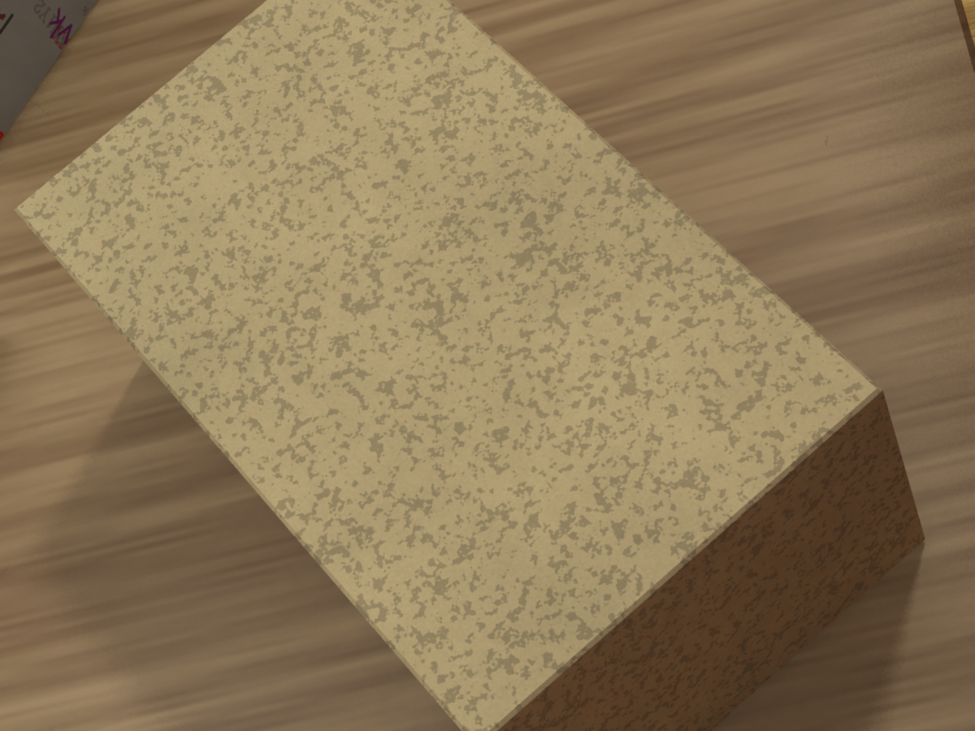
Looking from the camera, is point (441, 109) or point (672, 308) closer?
point (672, 308)

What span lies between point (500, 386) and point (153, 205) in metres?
0.100

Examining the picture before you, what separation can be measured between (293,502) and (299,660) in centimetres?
8.2

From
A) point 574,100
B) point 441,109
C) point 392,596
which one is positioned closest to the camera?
point 392,596

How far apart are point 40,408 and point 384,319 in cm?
14.7

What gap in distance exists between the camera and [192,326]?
1.706 feet

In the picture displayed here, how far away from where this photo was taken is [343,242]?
519mm

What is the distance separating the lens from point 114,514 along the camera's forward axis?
0.596m

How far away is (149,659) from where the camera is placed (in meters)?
0.574

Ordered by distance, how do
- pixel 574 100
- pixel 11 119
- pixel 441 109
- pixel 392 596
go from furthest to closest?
pixel 11 119 → pixel 574 100 → pixel 441 109 → pixel 392 596

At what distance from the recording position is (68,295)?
0.632 meters

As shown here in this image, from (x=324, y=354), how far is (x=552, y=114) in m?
0.073

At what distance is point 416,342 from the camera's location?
0.502m

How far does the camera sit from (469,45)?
21.05 inches

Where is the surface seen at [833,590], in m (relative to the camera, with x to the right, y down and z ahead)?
(0.076, 0.050, 0.519)

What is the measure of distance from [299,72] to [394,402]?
0.302 feet

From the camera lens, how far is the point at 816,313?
22.36 inches

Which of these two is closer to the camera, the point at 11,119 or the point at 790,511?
the point at 790,511

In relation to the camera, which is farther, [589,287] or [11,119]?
[11,119]

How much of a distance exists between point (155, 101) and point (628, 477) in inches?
6.15

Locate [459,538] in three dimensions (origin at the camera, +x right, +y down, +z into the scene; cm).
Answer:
(-0.6, 3.5, 47.8)

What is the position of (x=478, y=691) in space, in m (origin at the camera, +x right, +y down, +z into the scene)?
(-0.002, 0.064, 0.462)

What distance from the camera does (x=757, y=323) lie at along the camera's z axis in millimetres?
482
